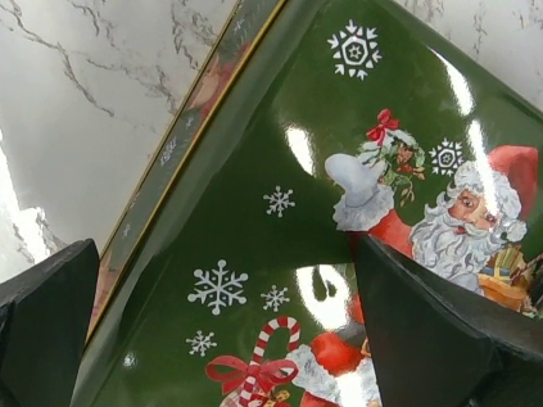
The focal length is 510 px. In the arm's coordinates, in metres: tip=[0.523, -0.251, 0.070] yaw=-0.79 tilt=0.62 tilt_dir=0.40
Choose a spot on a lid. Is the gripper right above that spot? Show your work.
Lid: pixel (288, 170)
Spot straight below the gripper: (224, 247)
Gap right in the image ≈ 0.016 m
Gap up in the image ≈ 0.025 m
Image right, in the arm's axes = (cos(yaw), sin(yaw)) = (cos(-0.79), sin(-0.79)) = (0.704, -0.710)
Image up, in the arm's axes = (-sin(yaw), cos(yaw)) = (0.710, 0.704)
Move = gap right × image right + gap up × image up = 0.016 × (0.704, -0.710) + 0.025 × (0.710, 0.704) = (0.029, 0.006) m
New position = tip + move = (0.523, -0.251) + (0.029, 0.006) = (0.552, -0.245) m
Length of the move = √(0.029² + 0.006²) = 0.030 m
Lined up (within 0.02 m)? 0.030 ≥ 0.02, so no
